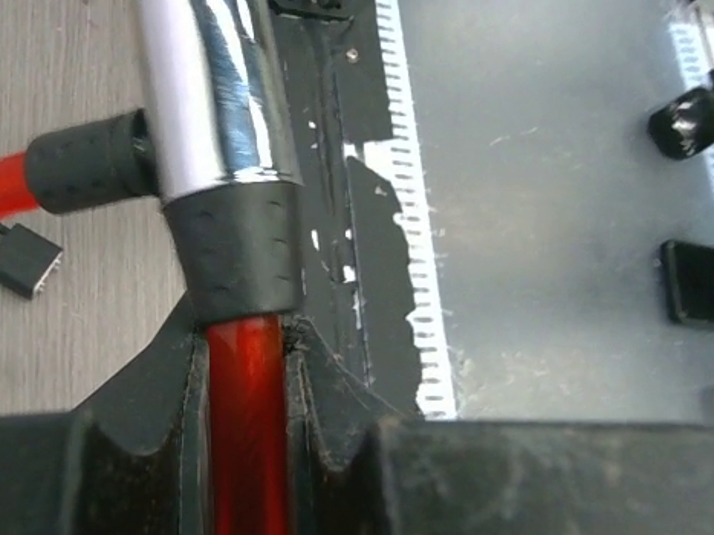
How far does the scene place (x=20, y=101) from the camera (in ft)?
1.282

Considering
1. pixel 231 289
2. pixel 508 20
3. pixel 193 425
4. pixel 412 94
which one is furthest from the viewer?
pixel 508 20

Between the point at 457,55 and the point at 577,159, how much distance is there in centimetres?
14.1

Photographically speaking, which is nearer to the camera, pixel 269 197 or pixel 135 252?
pixel 269 197

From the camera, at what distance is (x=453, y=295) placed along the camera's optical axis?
0.507m

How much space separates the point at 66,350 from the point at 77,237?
7.0cm

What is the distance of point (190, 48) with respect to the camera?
10.5cm

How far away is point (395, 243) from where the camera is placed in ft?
1.620

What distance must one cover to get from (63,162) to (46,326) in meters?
0.291

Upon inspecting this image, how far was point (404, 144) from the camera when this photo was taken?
52.4 centimetres

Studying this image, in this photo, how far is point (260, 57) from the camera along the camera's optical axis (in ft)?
0.359

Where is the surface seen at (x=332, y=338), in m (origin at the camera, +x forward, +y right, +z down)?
(0.453, -0.018, 0.048)

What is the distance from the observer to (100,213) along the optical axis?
0.398 metres

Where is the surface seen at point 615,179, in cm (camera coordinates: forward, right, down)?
(62.5, 22.9, -8.0)

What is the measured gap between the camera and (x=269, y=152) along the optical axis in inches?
4.21

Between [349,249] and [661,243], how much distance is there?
0.315m

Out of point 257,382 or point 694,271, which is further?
point 694,271

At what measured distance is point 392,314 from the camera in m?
0.477

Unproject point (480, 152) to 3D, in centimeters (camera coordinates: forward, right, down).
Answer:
(55.9, 10.0, -9.6)

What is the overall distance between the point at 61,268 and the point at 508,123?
388 millimetres

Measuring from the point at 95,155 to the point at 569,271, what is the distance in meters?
0.506

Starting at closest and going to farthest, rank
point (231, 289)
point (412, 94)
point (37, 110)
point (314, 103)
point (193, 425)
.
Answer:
1. point (193, 425)
2. point (231, 289)
3. point (37, 110)
4. point (314, 103)
5. point (412, 94)

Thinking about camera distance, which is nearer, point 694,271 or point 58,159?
point 58,159
